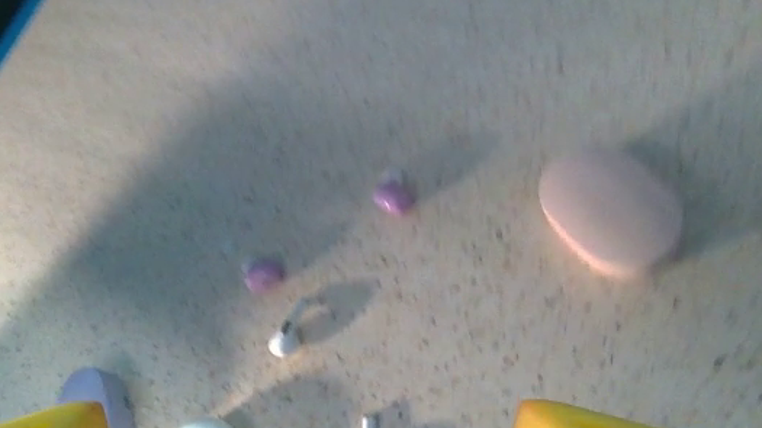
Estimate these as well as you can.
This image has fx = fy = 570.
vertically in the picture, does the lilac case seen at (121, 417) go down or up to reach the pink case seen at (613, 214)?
up
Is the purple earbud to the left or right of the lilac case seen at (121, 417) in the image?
right
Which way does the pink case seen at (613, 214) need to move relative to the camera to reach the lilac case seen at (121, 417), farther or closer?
farther
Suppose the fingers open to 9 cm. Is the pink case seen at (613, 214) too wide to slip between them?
no
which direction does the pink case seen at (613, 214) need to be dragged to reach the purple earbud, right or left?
left
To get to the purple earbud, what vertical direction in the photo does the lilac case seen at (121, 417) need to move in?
up
